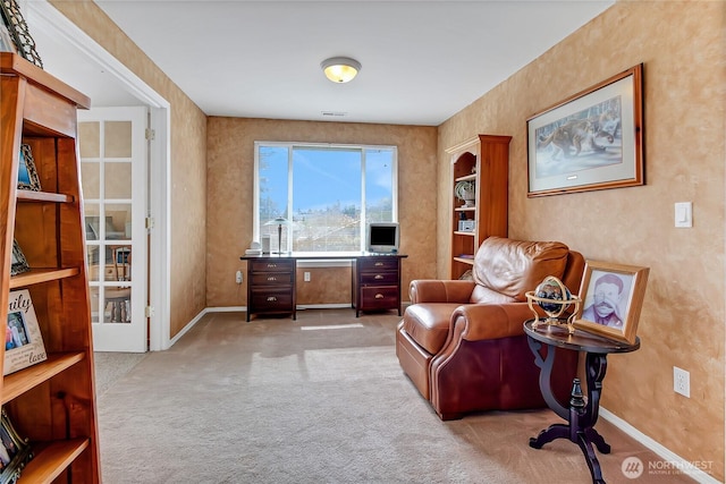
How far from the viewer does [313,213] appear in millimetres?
5031

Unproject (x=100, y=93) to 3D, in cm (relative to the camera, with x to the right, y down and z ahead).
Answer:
(-220, -124, 319)

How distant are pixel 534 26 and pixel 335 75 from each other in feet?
4.96

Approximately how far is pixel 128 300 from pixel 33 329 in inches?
95.7

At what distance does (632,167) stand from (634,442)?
1471 millimetres

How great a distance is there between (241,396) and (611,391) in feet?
7.48

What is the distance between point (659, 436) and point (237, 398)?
93.0 inches

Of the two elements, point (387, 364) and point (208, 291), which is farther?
point (208, 291)

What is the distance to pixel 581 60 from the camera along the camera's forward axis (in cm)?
251

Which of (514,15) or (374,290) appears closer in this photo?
(514,15)

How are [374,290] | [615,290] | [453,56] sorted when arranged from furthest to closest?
[374,290]
[453,56]
[615,290]

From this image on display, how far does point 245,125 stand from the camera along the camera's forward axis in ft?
15.9

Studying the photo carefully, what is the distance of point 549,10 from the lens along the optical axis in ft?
7.70

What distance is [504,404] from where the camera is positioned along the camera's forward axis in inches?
87.9

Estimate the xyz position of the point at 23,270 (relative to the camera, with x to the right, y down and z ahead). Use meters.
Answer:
(-1.02, 0.08, 1.14)

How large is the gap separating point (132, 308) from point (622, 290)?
3616 mm

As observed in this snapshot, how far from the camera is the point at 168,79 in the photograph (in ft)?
11.4

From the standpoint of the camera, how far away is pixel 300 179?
5.01 meters

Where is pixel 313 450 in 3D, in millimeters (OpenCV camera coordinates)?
(-246, 1040, 1898)

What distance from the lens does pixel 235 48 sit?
289 centimetres

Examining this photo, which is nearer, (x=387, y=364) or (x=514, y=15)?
(x=514, y=15)

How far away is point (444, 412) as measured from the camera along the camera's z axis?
7.11 feet

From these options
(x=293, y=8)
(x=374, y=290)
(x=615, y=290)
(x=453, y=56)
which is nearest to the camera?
(x=615, y=290)
